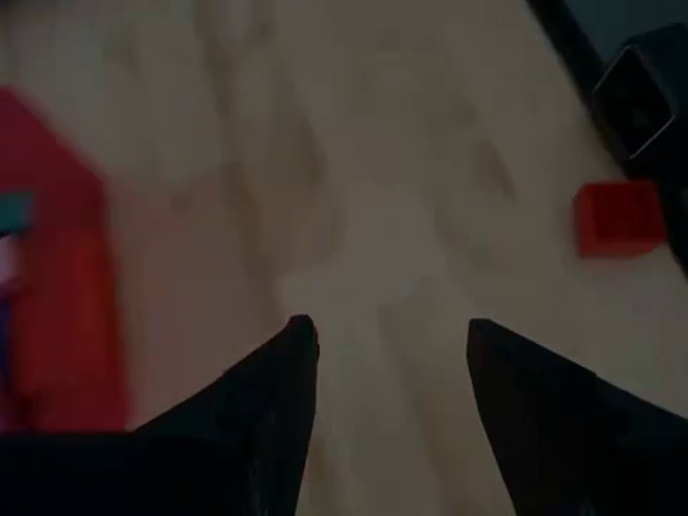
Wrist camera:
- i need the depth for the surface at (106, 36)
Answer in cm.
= 32.5
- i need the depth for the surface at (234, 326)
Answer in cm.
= 25.1
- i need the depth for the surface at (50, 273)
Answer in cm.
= 26.0
